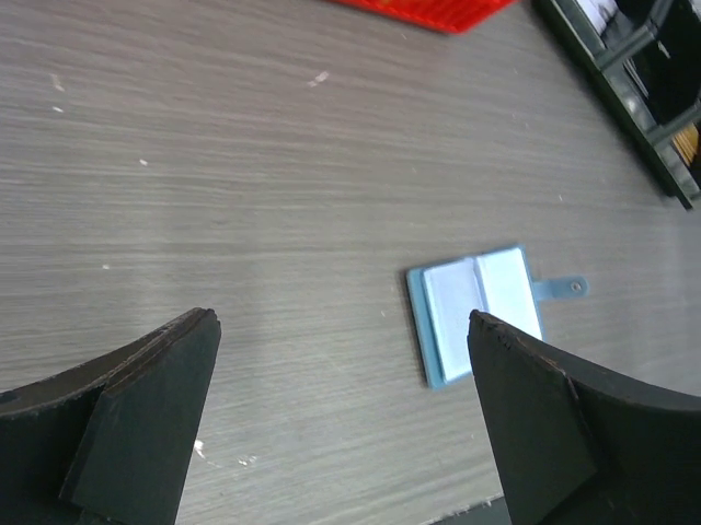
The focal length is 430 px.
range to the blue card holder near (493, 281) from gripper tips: 11 in
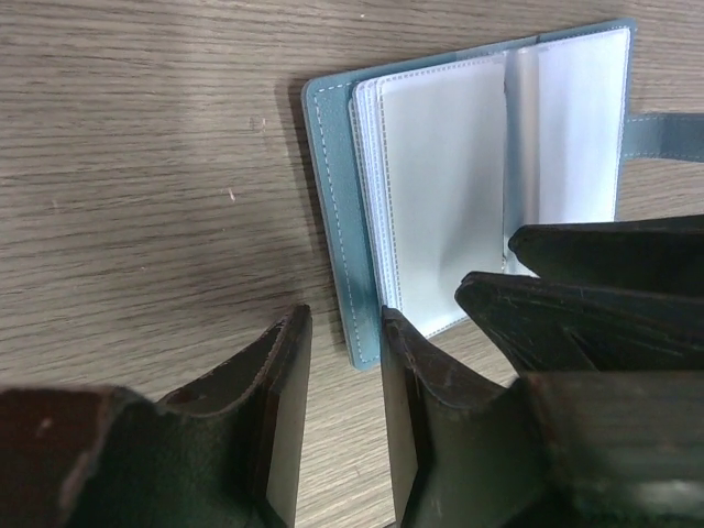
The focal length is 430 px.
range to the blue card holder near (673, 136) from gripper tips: 7 in
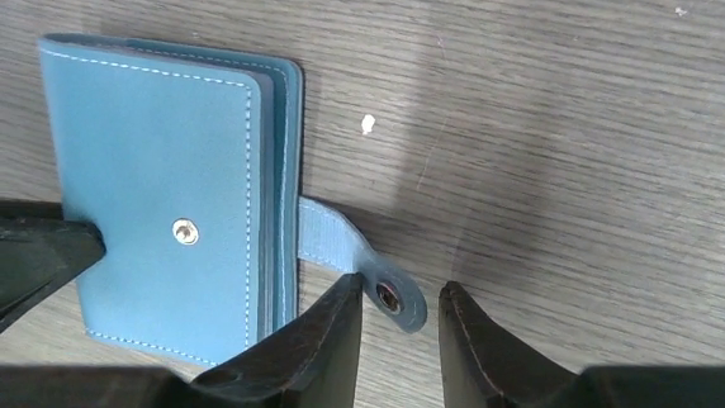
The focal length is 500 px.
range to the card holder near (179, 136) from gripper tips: 3 in
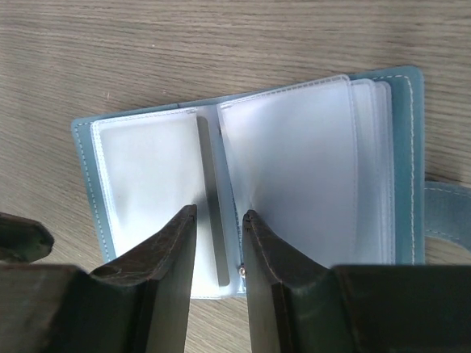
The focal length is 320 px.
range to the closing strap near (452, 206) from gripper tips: 4 in
